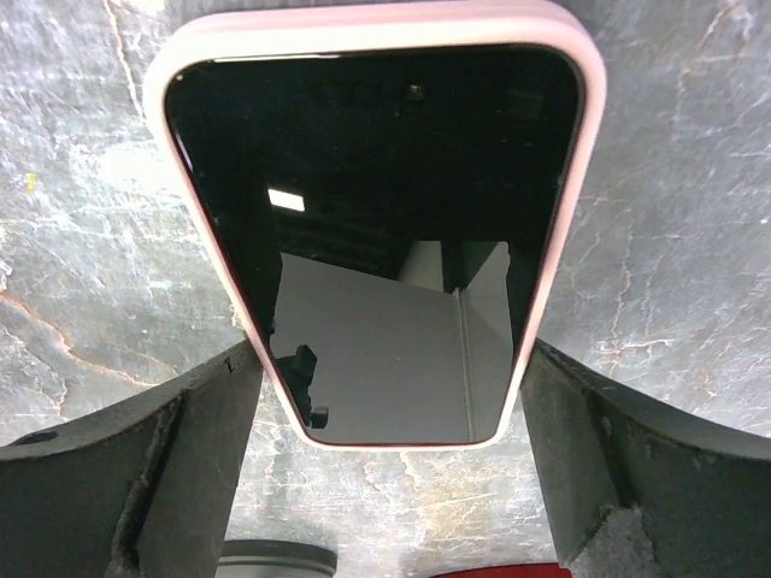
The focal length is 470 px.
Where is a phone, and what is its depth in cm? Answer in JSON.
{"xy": [381, 159], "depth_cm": 8.4}
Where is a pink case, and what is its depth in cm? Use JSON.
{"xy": [376, 27], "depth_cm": 6.8}
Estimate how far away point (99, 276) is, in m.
0.124
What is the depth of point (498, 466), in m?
0.229
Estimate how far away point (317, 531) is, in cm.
32.0
